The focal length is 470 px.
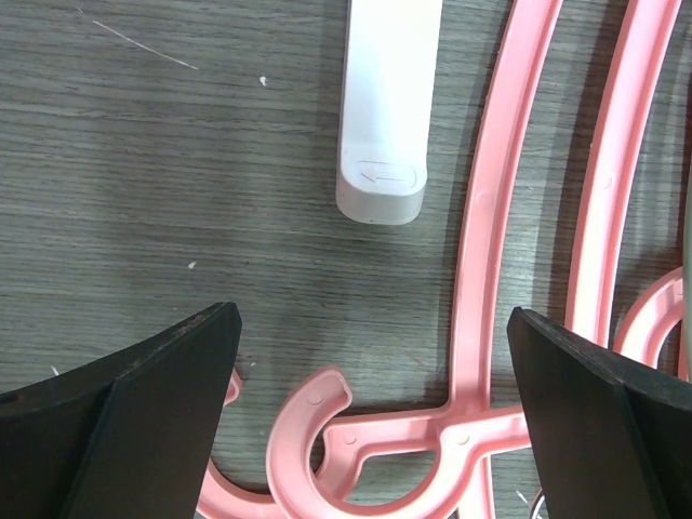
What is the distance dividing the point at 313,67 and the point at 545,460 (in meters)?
0.14

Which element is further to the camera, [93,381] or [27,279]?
[27,279]

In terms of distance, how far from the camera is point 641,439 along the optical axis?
0.07 metres

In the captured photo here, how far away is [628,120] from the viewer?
0.16 metres

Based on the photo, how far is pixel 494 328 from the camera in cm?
18.5

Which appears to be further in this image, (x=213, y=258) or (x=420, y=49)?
(x=213, y=258)

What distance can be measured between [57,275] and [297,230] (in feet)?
0.30

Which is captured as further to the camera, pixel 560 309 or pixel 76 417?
pixel 560 309

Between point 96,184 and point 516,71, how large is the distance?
0.16 metres

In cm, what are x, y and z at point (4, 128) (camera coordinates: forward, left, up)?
(17.0, 11.8, 4.6)

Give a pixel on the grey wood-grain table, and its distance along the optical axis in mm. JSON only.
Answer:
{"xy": [83, 162], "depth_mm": 172}

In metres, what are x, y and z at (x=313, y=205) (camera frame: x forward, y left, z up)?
(0.176, 0.012, 0.020)

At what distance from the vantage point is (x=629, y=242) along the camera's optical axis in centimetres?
18.0

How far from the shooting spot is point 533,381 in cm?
12.1

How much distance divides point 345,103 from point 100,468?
117mm

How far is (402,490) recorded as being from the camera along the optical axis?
0.20 m

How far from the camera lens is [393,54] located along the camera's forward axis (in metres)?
0.15

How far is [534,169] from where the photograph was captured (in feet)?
0.57
